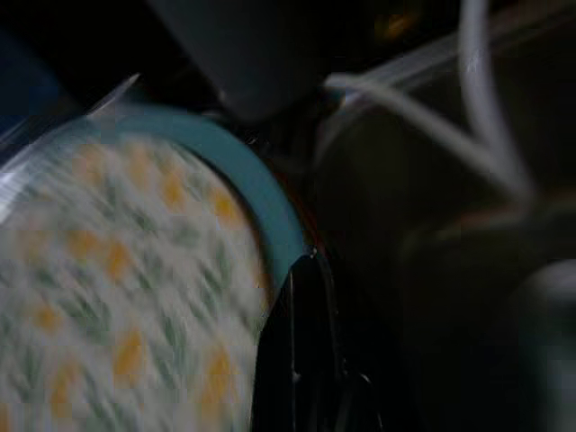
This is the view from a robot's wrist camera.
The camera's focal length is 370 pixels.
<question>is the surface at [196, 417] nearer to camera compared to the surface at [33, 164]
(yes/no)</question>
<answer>Yes.</answer>
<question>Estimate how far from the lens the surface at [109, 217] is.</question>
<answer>Approx. 17.0 centimeters.</answer>
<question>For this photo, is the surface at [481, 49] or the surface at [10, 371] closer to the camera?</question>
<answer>The surface at [10, 371].</answer>
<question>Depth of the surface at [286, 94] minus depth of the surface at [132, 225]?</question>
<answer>Approx. 17.5 centimeters.</answer>
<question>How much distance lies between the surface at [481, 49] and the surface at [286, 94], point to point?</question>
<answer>Approx. 17.4 centimeters.</answer>
